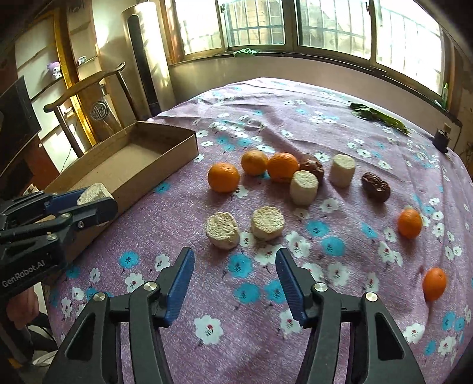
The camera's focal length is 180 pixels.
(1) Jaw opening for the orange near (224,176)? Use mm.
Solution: 35
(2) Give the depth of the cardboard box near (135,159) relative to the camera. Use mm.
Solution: 283
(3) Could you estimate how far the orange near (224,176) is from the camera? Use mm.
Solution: 191
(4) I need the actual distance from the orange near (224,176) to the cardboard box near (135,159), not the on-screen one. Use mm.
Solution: 195
